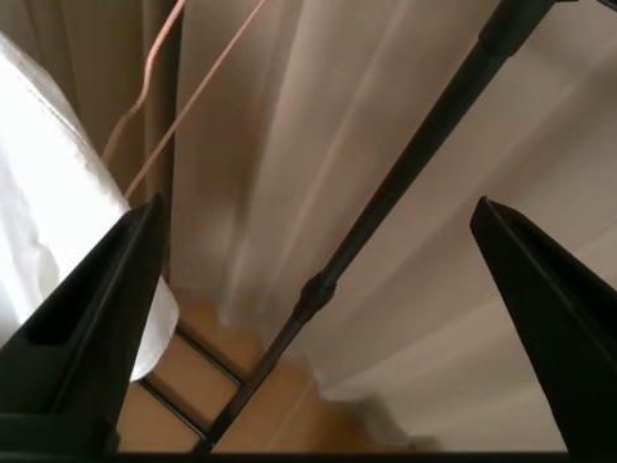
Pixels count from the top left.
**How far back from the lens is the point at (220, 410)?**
1108 mm

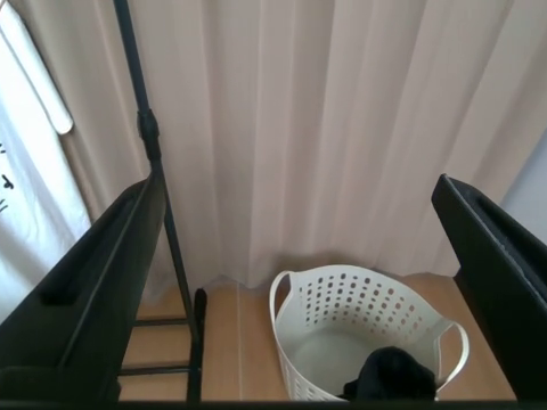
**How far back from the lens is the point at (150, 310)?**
1246 mm

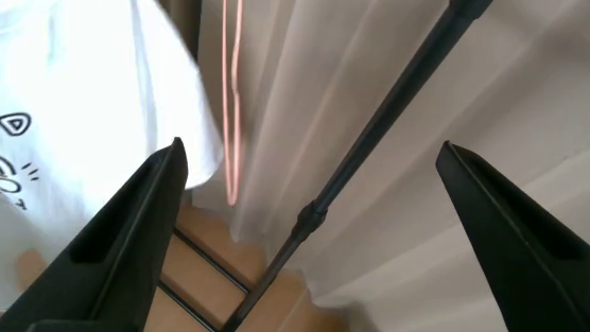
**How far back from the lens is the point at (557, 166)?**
437 mm

